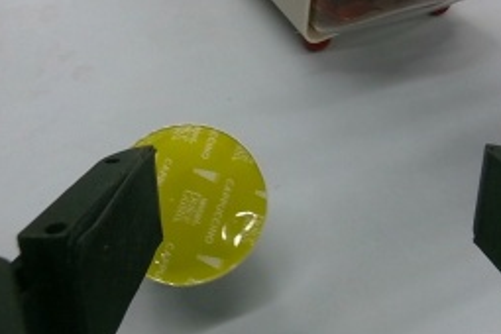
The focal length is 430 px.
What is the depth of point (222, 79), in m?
0.233
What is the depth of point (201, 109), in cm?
21.7
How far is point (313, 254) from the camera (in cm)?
16.7
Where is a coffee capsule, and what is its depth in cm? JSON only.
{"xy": [205, 201], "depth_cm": 14.0}
